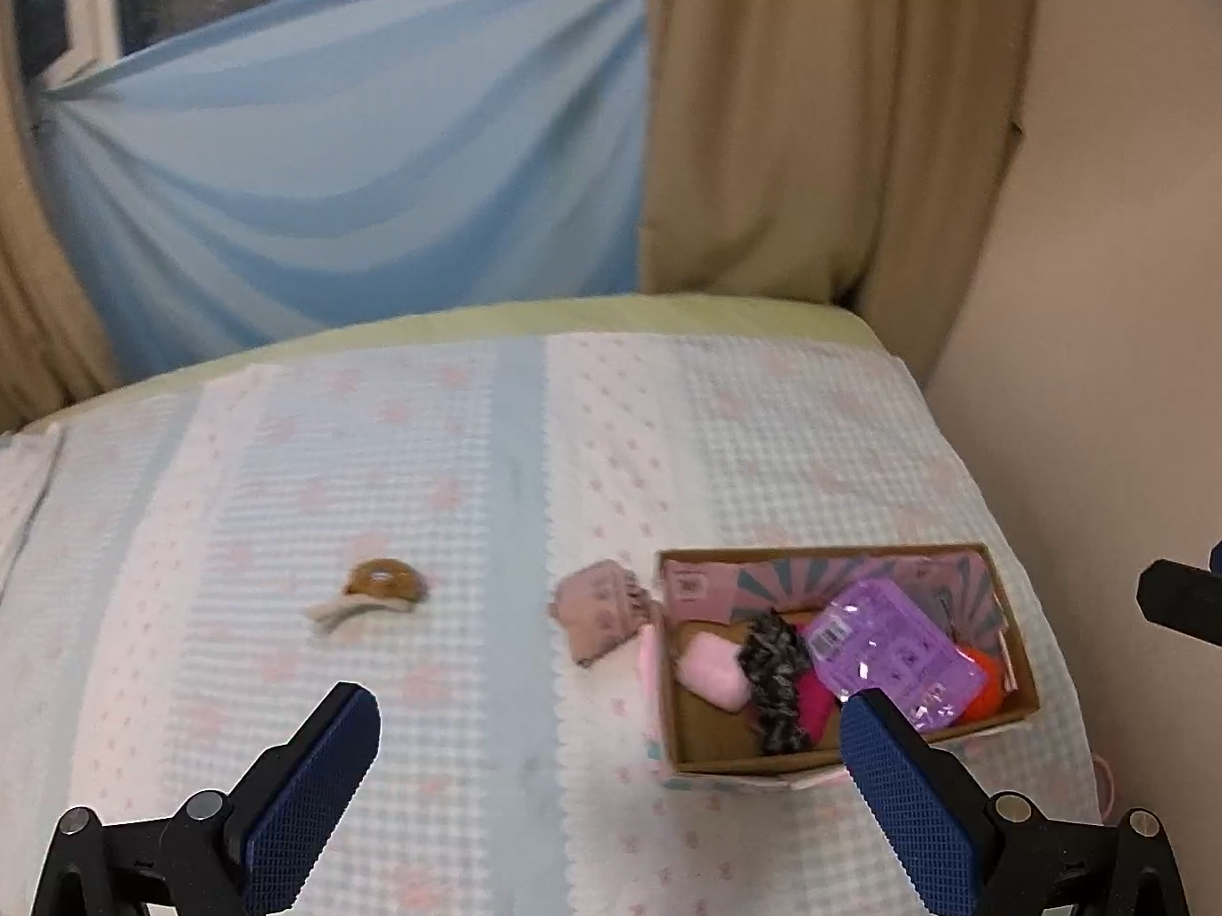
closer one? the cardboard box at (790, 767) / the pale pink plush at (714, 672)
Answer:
the cardboard box
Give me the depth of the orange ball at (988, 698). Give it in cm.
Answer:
approximately 35.5 cm
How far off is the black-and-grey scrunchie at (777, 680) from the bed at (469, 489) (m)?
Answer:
approximately 0.381 m
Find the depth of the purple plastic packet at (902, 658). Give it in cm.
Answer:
approximately 39.7 cm
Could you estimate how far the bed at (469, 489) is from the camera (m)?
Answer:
approximately 0.590 m
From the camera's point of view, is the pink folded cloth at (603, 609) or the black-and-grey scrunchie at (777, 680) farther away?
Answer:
the pink folded cloth
